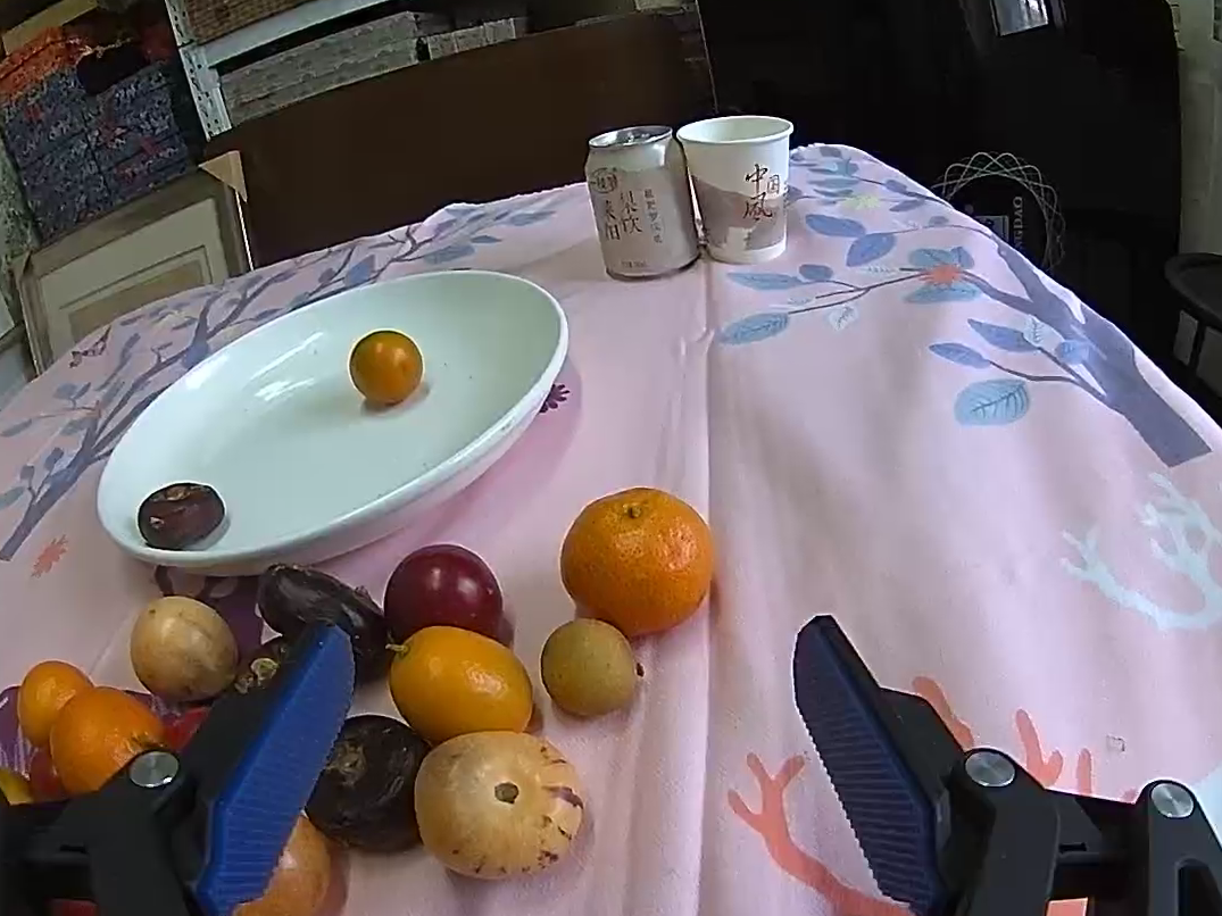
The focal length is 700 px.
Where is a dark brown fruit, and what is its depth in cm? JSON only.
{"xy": [176, 518], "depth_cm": 26.7}
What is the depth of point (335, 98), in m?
1.091
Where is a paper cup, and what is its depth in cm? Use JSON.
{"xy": [732, 159], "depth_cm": 38.1}
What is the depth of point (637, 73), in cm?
105.7
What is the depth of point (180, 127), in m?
1.167
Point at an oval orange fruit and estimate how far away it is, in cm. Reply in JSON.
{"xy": [638, 549], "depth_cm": 19.9}
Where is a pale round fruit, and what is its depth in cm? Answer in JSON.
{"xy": [183, 646], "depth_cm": 20.9}
